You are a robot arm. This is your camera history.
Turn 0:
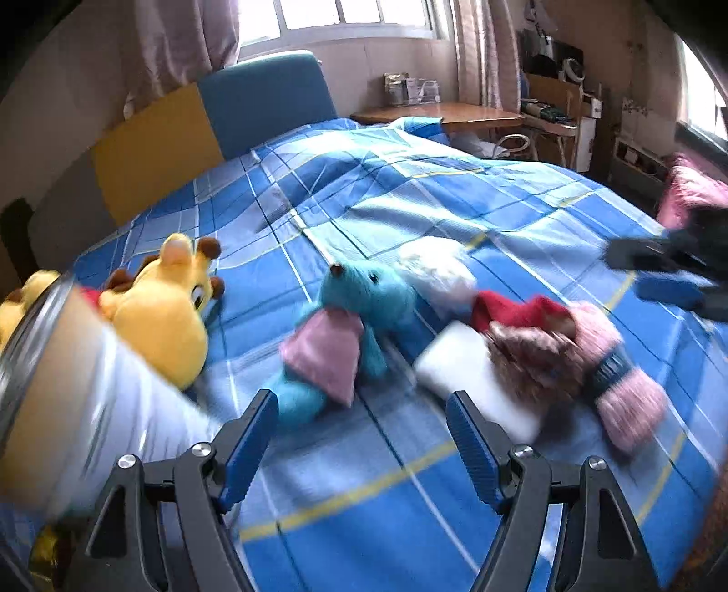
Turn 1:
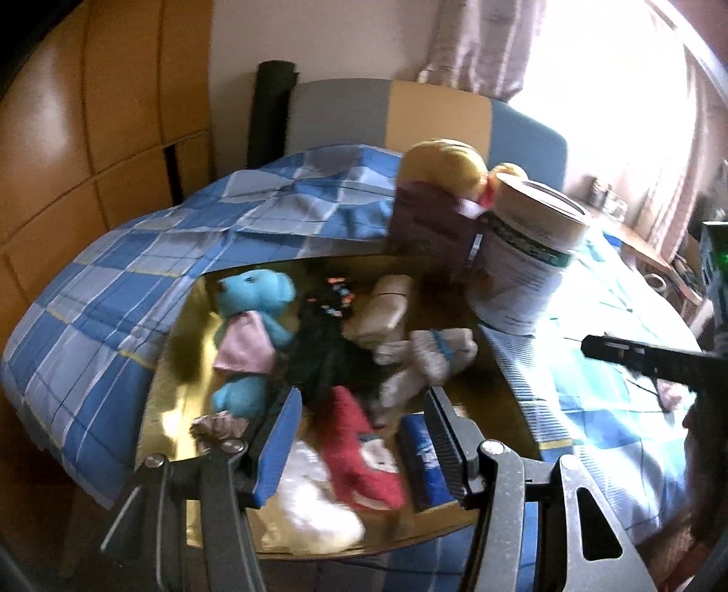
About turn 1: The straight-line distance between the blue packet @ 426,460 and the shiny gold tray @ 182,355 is 23 cm.
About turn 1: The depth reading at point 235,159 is 112 cm.
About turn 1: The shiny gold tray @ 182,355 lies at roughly 23 cm from the camera.
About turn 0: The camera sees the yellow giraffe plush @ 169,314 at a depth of 18 cm.
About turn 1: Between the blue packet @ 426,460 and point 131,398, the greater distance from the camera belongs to point 131,398.
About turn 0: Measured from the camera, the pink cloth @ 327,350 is 19 cm away.
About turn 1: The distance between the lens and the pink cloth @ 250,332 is 23 cm.
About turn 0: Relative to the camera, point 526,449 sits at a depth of 7 cm.
